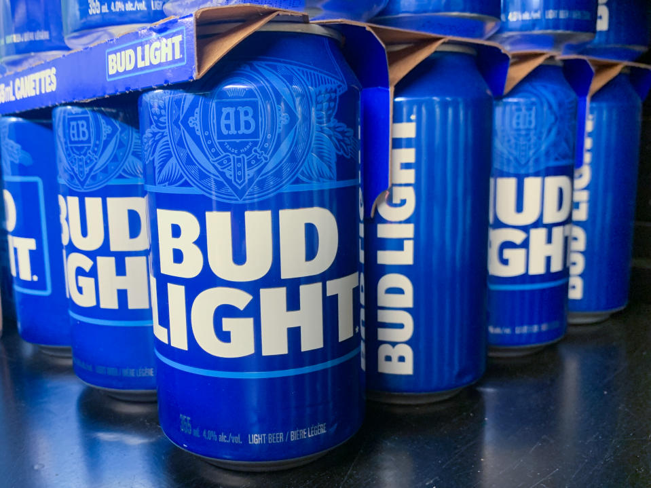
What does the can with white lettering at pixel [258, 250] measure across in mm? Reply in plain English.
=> That'd be about 60mm.
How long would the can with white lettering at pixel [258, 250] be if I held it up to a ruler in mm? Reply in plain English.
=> It comes to about 131mm.
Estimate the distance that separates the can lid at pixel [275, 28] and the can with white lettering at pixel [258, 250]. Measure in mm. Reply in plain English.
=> My estimate is 64mm.
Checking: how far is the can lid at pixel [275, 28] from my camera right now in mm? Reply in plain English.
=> Approximately 276mm.
